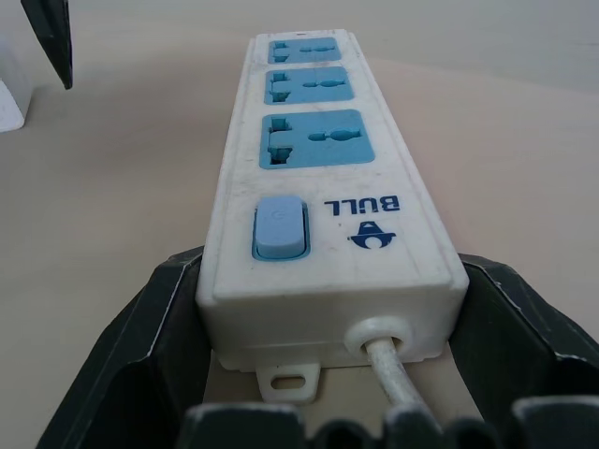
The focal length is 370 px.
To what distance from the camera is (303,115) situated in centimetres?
12.3

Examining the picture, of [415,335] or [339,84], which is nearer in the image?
[415,335]

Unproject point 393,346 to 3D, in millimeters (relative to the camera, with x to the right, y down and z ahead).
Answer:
(21, 26, 79)

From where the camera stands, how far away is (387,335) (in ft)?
0.254

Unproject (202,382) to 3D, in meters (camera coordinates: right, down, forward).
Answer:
(-0.018, 0.032, 0.073)

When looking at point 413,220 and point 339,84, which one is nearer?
point 413,220

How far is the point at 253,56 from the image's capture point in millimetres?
169

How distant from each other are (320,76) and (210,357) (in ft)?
0.374

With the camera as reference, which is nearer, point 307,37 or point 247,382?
point 247,382

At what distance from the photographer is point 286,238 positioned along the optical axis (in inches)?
2.99

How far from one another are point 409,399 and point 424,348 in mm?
17

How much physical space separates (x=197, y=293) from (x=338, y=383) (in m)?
0.046

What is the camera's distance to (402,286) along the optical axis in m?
0.071

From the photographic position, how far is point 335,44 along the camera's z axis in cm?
17.5

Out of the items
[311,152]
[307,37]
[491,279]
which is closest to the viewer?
[491,279]

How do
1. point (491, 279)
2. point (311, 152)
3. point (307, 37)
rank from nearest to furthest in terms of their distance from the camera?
point (491, 279) < point (311, 152) < point (307, 37)

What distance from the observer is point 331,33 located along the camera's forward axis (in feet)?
0.614

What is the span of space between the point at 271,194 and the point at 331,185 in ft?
0.050

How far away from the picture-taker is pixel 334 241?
0.079 meters

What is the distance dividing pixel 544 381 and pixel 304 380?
51mm

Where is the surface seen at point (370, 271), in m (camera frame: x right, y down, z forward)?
(0.015, 0.009, 0.073)

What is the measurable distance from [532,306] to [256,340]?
5.4 cm

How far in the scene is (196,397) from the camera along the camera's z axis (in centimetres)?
7.0
